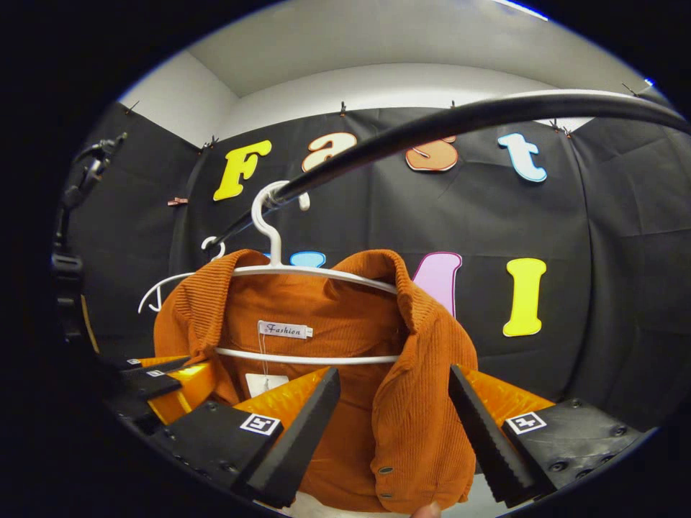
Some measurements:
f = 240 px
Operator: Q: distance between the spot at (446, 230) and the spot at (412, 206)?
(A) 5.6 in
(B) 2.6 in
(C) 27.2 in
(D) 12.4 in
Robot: A
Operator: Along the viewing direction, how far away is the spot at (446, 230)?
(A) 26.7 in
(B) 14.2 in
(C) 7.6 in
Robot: A
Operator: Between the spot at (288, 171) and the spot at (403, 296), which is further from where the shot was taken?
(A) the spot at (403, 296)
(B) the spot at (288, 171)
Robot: B
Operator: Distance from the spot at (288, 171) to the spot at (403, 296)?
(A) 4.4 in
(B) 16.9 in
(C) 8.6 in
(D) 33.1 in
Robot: D
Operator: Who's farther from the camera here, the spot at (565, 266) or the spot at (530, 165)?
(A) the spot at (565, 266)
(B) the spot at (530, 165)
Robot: B
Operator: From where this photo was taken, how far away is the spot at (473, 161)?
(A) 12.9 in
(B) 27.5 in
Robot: B
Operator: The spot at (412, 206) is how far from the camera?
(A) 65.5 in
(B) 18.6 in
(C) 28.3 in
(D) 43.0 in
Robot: C
